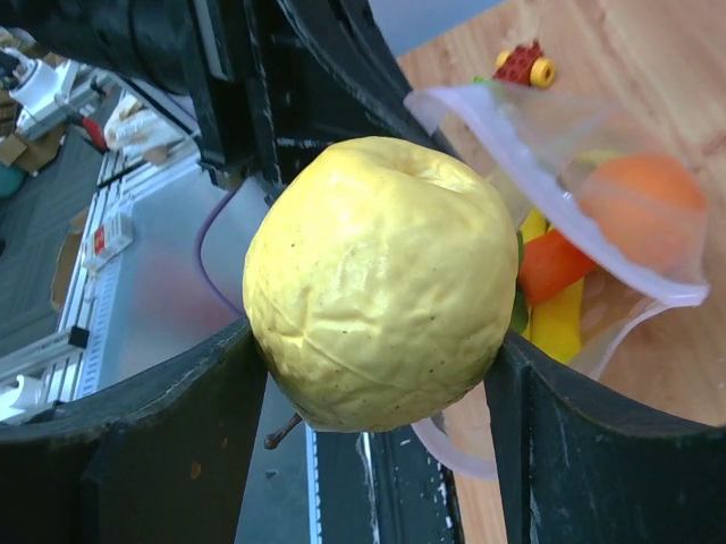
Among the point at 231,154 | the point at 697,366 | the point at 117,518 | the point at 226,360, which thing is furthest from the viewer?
the point at 697,366

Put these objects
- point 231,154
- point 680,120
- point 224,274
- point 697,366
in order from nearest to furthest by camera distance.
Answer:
1. point 231,154
2. point 697,366
3. point 680,120
4. point 224,274

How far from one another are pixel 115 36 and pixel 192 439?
17.2 centimetres

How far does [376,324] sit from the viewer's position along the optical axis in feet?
0.33

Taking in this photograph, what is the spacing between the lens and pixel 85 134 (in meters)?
0.95

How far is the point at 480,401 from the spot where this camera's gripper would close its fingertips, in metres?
0.27

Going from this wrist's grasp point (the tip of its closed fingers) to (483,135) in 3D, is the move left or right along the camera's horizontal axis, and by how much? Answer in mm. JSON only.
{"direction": "right", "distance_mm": 37}

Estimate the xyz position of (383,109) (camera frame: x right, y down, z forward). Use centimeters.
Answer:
(0.8, -5.9, 17.5)

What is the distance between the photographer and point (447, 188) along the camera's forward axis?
0.390 feet

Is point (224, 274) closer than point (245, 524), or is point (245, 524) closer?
point (245, 524)

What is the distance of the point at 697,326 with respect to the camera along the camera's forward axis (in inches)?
13.16

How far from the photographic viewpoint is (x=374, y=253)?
100mm

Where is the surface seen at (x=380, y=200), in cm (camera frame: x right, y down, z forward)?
(0.4, -1.5, 10.3)

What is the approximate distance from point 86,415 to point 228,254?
59.2 cm

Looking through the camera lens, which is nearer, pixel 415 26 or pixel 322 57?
pixel 322 57

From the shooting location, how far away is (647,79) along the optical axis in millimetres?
441

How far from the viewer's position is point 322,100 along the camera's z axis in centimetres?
18.6

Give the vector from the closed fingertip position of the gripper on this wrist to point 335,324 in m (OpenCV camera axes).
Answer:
(-0.010, -0.006, -0.046)

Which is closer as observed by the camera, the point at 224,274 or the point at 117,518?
the point at 117,518

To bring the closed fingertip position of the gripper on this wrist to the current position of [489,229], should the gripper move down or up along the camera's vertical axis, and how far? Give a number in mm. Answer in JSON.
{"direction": "up", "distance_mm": 27}

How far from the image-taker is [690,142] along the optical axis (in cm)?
39.4

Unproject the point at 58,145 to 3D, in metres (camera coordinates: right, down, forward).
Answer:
(-2.106, -0.879, 3.495)

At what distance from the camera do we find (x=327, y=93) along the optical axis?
0.18 meters

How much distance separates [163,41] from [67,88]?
120.2cm

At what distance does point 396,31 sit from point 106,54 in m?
0.55

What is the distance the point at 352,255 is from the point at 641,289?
0.09m

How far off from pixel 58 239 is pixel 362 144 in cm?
321.4
